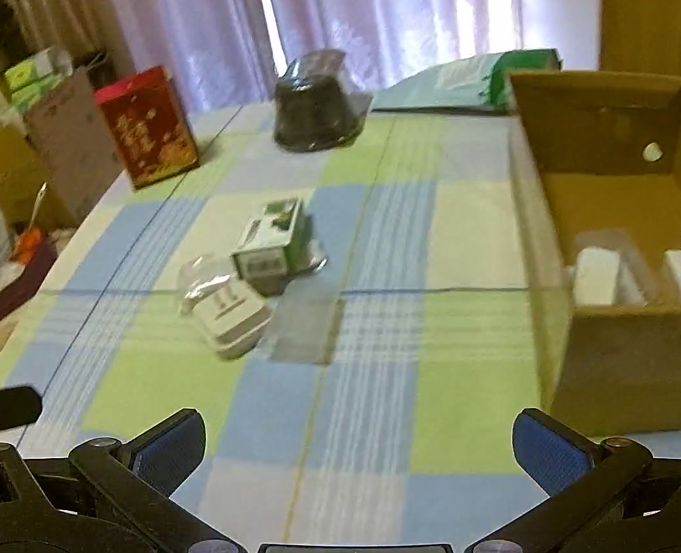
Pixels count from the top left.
Depth order question: does point (x=107, y=173) come after point (x=546, y=377) going away from the camera? (Y/N)
Y
which one is more distant point (x=207, y=42) or point (x=28, y=401)
Point (x=207, y=42) sits farther back.
Is point (x=379, y=44) less than 30 inches away from where the picture was taken? (Y/N)
N
